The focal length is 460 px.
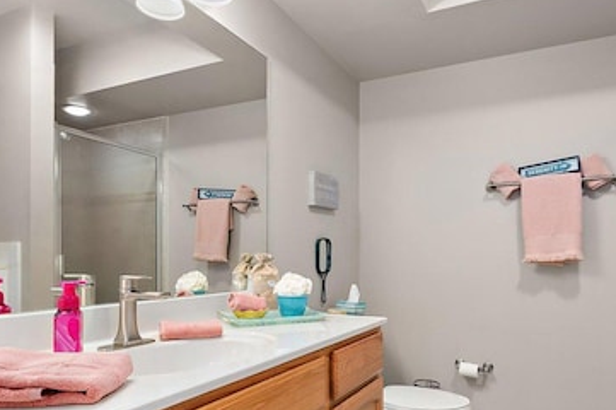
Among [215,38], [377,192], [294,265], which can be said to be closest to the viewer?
[215,38]

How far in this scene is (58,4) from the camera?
1.35 meters

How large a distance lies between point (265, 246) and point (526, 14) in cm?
160

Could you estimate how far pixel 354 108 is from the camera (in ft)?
9.62

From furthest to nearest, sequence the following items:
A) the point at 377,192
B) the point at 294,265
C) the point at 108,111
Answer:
the point at 377,192 > the point at 294,265 > the point at 108,111

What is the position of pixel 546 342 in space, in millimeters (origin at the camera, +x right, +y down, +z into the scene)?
(1282, 736, 2283)

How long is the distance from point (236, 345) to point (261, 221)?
797 millimetres

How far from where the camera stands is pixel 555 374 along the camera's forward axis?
2.24 m

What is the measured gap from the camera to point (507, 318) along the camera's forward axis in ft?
7.85

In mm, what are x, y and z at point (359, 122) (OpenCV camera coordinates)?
(340, -508, 2990)

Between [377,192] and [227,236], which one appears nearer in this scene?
[227,236]

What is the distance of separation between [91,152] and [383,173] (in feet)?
5.95

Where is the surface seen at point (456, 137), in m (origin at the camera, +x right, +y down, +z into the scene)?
(0.87, -0.38, 2.66)

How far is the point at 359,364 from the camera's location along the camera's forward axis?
1459mm

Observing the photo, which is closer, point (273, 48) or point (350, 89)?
point (273, 48)

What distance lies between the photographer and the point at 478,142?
259cm

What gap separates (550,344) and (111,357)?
7.30ft

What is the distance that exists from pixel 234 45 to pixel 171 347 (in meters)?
1.22

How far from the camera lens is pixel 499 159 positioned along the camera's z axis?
2514mm

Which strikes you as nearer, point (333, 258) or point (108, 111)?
point (108, 111)

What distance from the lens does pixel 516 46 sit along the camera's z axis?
8.11 feet

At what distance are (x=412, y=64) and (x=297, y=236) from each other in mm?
1252

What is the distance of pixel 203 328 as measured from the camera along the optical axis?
1344mm
